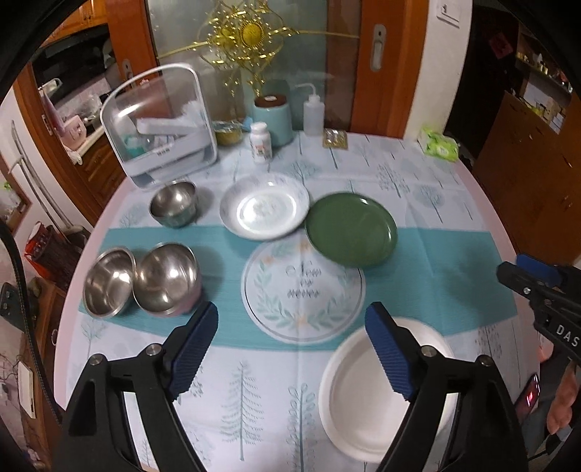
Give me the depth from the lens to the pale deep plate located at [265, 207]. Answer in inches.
about 18 inches
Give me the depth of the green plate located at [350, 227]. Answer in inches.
about 16 inches
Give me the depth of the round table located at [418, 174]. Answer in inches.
about 20 inches
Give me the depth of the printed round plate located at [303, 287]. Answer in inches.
about 14 inches
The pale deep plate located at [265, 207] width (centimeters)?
about 18 centimeters
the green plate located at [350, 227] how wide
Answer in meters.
about 0.18 meters
